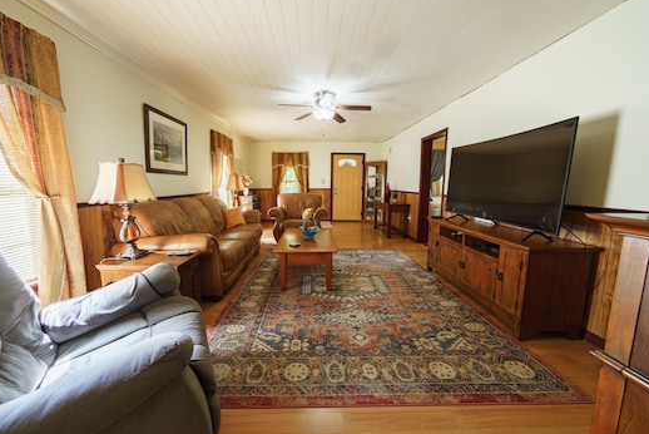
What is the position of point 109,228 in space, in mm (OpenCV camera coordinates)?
(-1914, 102, 2218)

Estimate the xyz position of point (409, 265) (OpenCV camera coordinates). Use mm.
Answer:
(1120, 633, 3376)

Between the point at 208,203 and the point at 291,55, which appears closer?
the point at 291,55

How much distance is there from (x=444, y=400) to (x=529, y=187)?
170 cm

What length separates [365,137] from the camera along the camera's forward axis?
603 centimetres

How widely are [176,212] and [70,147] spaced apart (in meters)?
1.03

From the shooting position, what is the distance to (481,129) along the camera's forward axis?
2924 millimetres

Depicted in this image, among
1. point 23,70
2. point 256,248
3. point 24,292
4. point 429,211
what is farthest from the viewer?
point 429,211

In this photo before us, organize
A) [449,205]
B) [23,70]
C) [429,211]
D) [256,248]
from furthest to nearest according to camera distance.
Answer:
[429,211] → [256,248] → [449,205] → [23,70]

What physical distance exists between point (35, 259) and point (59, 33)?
5.37ft

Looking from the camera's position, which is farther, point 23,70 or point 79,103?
point 79,103

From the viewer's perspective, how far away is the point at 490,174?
2.45m

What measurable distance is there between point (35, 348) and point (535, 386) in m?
2.48

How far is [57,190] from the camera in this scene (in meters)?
1.71

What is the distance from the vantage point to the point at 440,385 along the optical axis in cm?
146

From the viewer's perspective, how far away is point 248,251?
322 cm

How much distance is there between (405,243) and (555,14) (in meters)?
3.40

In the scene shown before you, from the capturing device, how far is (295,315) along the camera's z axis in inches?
84.8

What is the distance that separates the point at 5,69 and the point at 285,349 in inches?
93.8

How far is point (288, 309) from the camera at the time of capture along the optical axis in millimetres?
2252

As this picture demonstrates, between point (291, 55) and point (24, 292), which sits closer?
point (24, 292)

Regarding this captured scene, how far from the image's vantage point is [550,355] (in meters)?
1.74

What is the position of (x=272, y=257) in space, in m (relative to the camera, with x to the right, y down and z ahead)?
(-0.75, 0.58, 3.62)
